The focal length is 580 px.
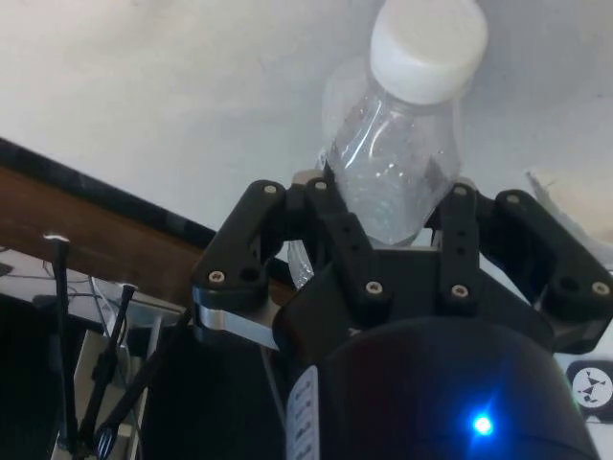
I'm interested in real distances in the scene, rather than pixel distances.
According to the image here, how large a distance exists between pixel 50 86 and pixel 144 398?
3.834 feet

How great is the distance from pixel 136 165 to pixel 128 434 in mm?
1042

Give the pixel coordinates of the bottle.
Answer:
(397, 182)

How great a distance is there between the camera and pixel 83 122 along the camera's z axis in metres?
0.494

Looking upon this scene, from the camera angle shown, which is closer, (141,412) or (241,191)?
(241,191)

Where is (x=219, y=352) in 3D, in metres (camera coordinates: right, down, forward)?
(-0.232, 0.293, 1.529)

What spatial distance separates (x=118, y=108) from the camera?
464 millimetres

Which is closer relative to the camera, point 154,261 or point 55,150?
point 55,150

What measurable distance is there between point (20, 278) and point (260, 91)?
4.083 feet

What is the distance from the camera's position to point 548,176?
448mm

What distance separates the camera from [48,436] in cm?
162.1

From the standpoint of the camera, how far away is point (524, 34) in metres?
0.318

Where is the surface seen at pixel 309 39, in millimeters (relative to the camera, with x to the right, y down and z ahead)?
(1, -119, 348)

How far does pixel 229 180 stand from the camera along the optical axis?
555mm

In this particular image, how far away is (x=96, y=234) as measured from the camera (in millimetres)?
908

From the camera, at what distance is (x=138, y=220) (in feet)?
2.746

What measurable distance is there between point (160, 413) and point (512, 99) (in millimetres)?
1392

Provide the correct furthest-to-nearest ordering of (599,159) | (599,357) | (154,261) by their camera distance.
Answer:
(154,261)
(599,357)
(599,159)
